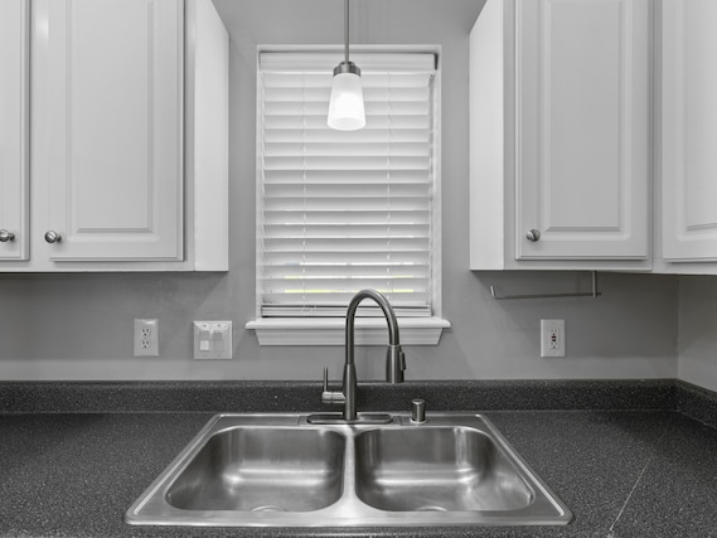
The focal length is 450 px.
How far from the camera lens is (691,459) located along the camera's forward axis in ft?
3.52

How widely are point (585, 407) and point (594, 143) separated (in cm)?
82

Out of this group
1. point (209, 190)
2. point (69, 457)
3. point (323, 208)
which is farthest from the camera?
point (323, 208)

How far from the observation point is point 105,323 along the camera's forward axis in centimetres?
143

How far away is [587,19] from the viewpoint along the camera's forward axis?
1.15m

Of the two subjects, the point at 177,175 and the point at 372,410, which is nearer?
the point at 177,175

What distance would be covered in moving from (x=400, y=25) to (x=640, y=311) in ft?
4.02

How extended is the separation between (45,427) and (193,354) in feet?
1.42

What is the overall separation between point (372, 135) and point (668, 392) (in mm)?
1272

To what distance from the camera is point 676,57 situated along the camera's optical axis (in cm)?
110

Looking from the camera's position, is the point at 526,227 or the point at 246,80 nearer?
the point at 526,227

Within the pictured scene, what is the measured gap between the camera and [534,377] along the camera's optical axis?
1.47 m

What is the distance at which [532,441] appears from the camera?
1.17 metres

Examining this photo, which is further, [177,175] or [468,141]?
[468,141]

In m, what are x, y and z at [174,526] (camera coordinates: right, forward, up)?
(-0.32, 0.77, -0.45)

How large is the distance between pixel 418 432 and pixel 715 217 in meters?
0.89

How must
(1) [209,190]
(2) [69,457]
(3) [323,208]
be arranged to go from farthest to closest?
(3) [323,208]
(1) [209,190]
(2) [69,457]

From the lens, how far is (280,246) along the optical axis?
1.52 metres

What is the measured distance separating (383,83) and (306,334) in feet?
2.89

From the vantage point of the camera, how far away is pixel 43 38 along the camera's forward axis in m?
1.13

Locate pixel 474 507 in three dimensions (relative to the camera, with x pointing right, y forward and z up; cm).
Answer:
(30, 116, -61)

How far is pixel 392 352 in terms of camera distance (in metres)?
1.16

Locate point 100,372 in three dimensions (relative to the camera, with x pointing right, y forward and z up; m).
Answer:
(-0.83, 1.43, -0.33)
